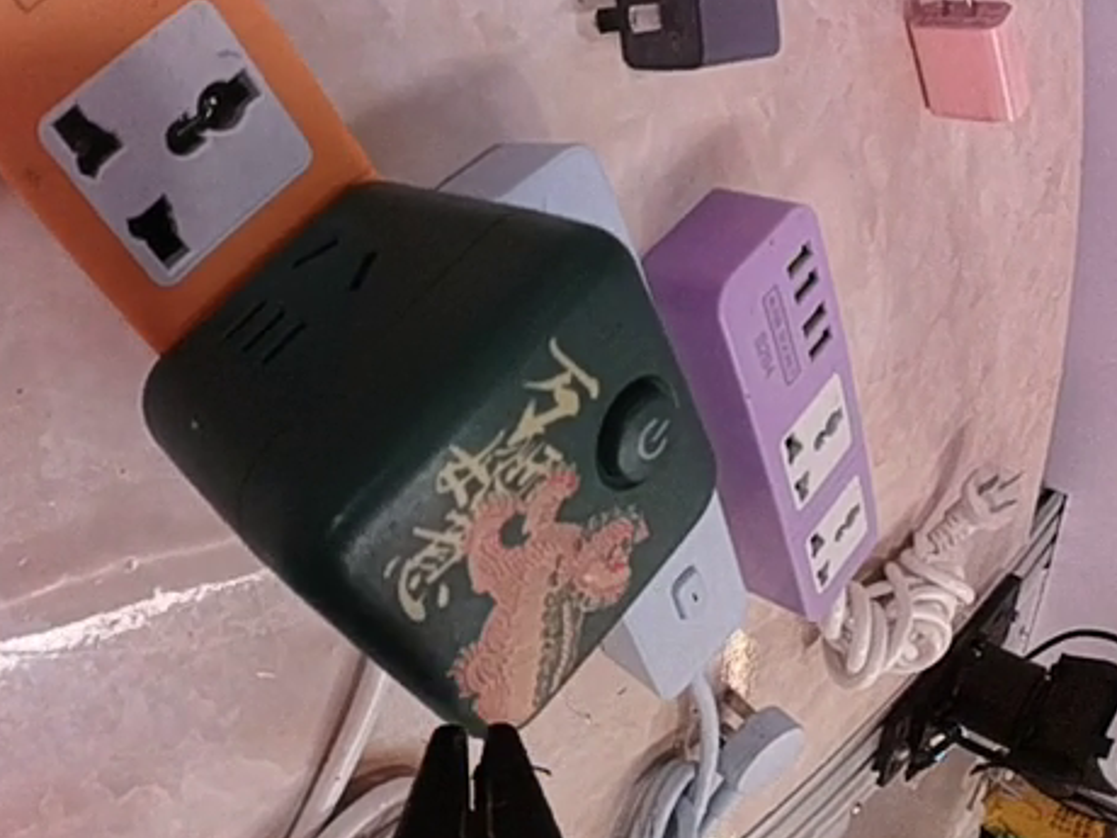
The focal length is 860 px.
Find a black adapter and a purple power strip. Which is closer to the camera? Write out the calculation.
Black adapter: at (435, 414), depth ≈ 9.1 cm
Purple power strip: at (736, 275), depth ≈ 21.1 cm
Compare the depths: 9.1 < 21.1
Answer: black adapter
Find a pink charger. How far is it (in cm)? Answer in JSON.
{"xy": [970, 52], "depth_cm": 27.8}
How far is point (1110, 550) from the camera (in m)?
0.589
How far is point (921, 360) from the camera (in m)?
0.357
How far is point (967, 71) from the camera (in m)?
0.285
